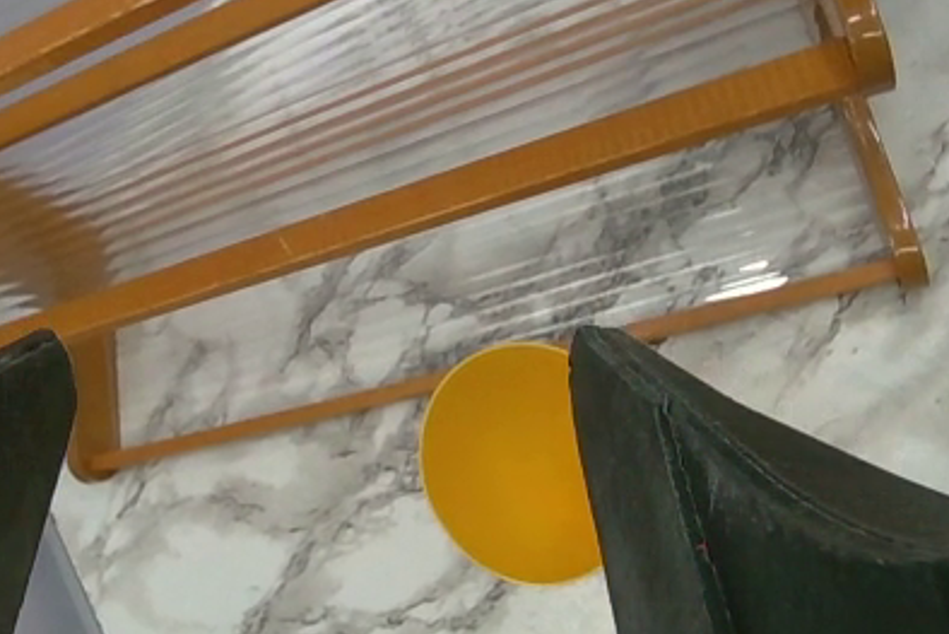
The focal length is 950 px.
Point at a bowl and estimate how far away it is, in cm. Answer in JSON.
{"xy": [504, 478], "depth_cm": 37.7}
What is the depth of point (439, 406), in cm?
35.1
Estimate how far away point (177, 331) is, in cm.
63.1
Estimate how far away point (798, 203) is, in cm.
46.2
